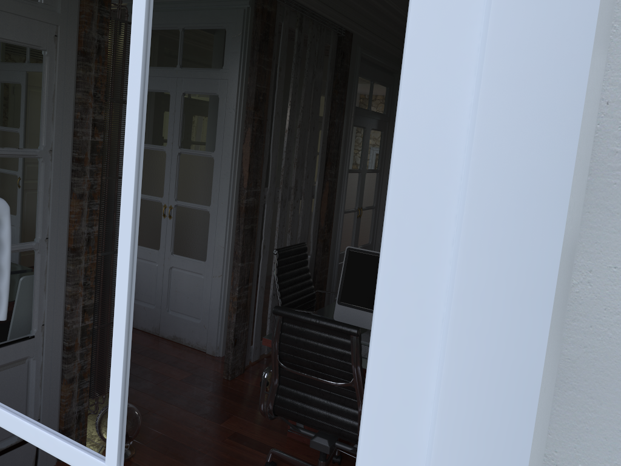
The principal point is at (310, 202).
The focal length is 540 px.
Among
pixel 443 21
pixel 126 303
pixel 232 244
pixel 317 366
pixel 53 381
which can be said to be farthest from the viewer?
pixel 232 244

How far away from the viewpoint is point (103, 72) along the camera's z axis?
2.67m

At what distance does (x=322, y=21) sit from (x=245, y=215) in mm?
1742

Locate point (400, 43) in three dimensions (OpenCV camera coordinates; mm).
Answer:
(955, -1691, 5694)

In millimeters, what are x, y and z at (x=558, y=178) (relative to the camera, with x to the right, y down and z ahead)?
(142, -14, 308)

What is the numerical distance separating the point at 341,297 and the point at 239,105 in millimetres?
1818

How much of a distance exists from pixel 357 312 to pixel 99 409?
1.76 meters

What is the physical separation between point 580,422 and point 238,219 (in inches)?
135

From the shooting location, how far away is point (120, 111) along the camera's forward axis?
277 centimetres

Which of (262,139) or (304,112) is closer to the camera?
(262,139)

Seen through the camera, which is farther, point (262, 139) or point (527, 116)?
point (262, 139)

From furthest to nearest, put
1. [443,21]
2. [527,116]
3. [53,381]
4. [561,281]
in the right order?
[53,381] → [443,21] → [527,116] → [561,281]

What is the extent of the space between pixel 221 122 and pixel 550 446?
3899mm

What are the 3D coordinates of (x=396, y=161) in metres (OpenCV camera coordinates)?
(0.06, -0.03, 0.37)

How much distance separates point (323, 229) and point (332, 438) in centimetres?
246

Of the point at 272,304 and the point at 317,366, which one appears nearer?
the point at 317,366

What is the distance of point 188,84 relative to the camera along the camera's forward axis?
4.29 metres

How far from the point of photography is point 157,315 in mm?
4584

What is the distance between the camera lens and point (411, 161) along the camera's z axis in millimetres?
366

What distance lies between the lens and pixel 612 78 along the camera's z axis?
0.41m

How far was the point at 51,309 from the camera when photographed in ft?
8.57

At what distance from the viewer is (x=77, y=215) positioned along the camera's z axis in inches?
105

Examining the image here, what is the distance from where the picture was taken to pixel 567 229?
0.71ft
